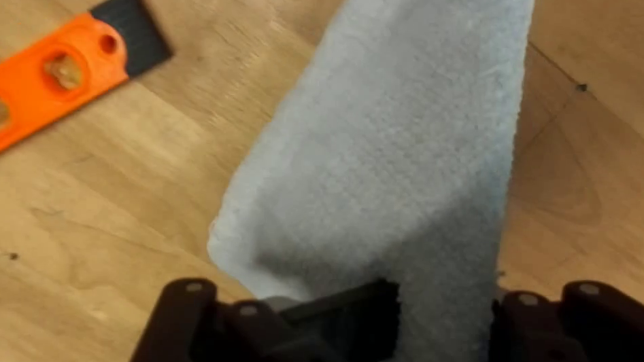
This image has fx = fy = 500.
The spot at pixel (183, 273) is at a depth of 0.33 metres.
Between the spot at pixel (261, 253) and the spot at pixel (603, 22), the greater distance from the camera belongs to the spot at pixel (603, 22).
Along the camera's viewing axis, the spot at pixel (11, 316) is 0.34 metres out.
A straight line from the spot at pixel (140, 157) to the spot at pixel (96, 344) would be 0.15 metres long.
The actual distance between the spot at pixel (141, 134) and the spot at pixel (183, 273) is close to 0.10 metres.
The range from the camera to the spot at pixel (141, 134) is 0.31 metres.
